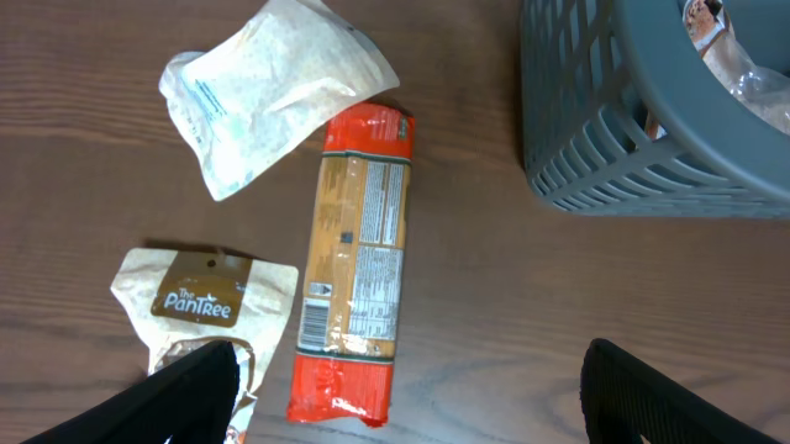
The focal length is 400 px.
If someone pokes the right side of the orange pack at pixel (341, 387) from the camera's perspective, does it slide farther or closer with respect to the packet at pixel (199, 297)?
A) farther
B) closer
B
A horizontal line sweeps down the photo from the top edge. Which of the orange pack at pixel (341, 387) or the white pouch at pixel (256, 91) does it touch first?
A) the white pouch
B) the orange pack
A
